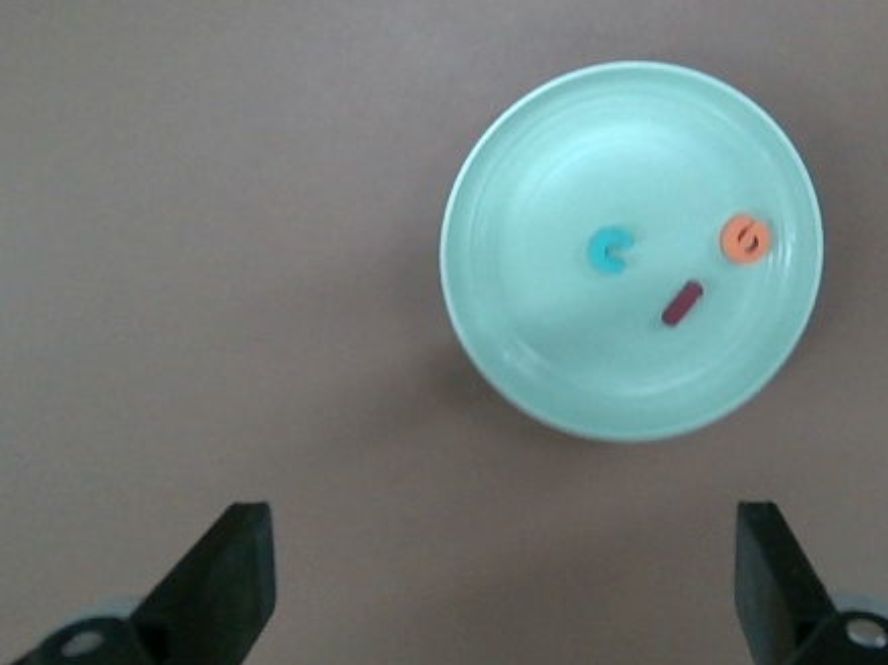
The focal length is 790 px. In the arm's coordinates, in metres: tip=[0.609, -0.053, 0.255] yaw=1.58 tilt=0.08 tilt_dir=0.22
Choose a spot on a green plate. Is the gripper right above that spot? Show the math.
Green plate: at (642, 154)
Going straight down, the gripper lands at: (528, 258)
Offset right in the picture ≈ 0.061 m
Offset up in the picture ≈ 0.053 m
Picture right, in the arm's axes = (cos(yaw), sin(yaw)) = (cos(1.58), sin(1.58)) = (-0.009, 1.000)
Picture up, in the arm's axes = (-sin(yaw), cos(yaw)) = (-1.000, -0.009)
Move = offset right × picture right + offset up × picture up = 0.061 × (-0.009, 1.000) + 0.053 × (-1.000, -0.009) = (-0.054, 0.061) m
New position = tip + move = (0.609, -0.053) + (-0.054, 0.061) = (0.555, 0.008) m
Length of the move = √((-0.054)² + 0.061²) = 0.081 m
Lined up (within 0.02 m)? 0.081 ≥ 0.02, so no
